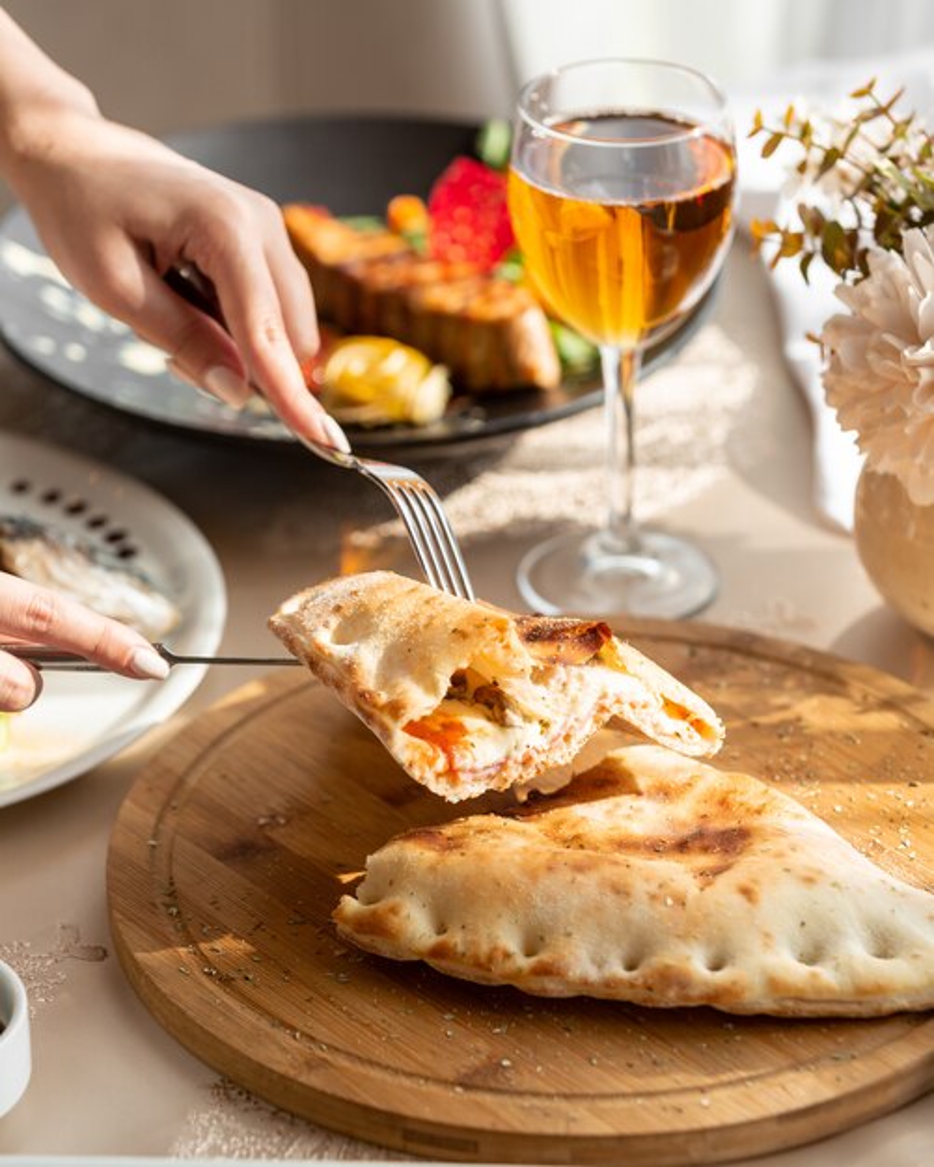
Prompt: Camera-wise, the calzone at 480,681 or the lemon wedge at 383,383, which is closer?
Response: the calzone

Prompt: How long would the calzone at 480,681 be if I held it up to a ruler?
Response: approx. 142 mm

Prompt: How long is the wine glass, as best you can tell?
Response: approx. 195 mm

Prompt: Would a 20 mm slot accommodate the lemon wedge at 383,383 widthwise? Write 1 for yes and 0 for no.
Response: 0

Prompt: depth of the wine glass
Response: approx. 930 mm

